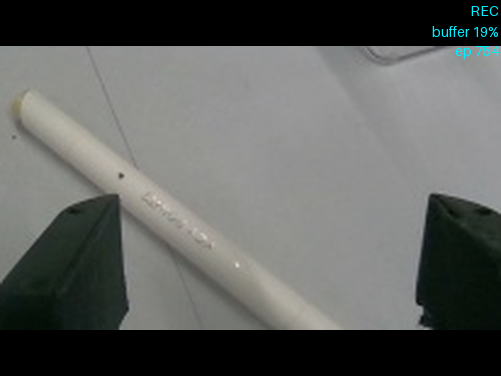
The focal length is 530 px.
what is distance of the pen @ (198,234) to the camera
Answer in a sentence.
The camera's distance to the pen @ (198,234) comes out to 16.4 cm.
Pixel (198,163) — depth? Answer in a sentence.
The estimated depth of pixel (198,163) from the camera is 19.0 cm.
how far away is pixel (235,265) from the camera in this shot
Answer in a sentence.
The z-distance from the camera to pixel (235,265) is 16.3 cm.
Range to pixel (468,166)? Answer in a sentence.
Pixel (468,166) is at a depth of 21.1 cm.
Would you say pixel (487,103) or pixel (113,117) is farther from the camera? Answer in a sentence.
Of pixel (487,103) and pixel (113,117), the one with the larger depth is pixel (487,103).
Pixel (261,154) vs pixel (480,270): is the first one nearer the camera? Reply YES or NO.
NO
